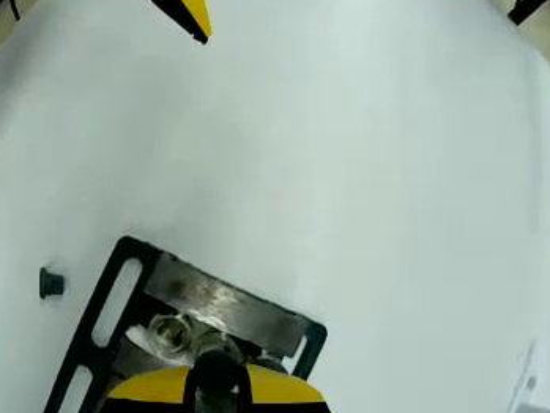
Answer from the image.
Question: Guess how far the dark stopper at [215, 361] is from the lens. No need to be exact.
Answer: roughly 12 cm

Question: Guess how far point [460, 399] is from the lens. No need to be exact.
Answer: roughly 22 cm

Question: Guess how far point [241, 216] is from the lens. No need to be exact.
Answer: roughly 20 cm

